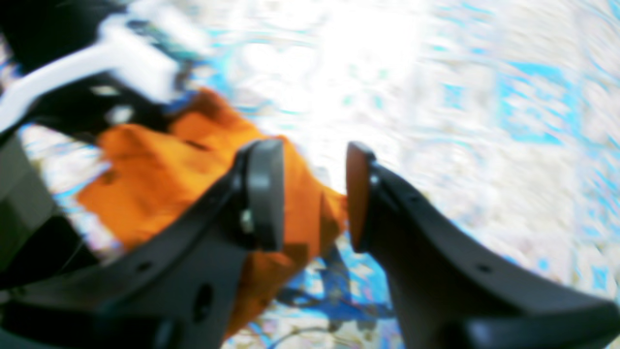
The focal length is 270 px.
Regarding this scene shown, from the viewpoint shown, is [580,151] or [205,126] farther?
[580,151]

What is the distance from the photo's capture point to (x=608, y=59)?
286mm

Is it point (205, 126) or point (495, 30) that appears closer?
point (205, 126)

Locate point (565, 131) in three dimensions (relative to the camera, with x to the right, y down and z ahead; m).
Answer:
(0.267, -0.046, 0.273)

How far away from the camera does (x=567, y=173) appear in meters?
0.268

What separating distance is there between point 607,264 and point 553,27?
255 mm

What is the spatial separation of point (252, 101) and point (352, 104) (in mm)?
97

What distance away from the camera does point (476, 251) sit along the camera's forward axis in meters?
0.059

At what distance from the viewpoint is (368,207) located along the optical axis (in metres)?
0.089

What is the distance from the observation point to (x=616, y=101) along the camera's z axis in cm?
28.1

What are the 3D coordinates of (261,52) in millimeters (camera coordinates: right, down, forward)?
(-47, -120, 259)

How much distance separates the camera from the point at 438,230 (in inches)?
2.60

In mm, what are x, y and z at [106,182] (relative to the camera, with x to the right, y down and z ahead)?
(-170, 5, 221)

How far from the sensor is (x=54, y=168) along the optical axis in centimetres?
23.5

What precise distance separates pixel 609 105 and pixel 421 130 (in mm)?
214

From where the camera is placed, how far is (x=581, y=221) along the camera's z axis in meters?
0.264

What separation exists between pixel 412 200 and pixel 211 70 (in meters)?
0.241

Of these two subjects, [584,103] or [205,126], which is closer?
[205,126]

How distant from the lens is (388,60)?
0.268 metres

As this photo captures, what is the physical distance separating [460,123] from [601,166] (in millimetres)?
158

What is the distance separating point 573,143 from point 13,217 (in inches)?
55.50
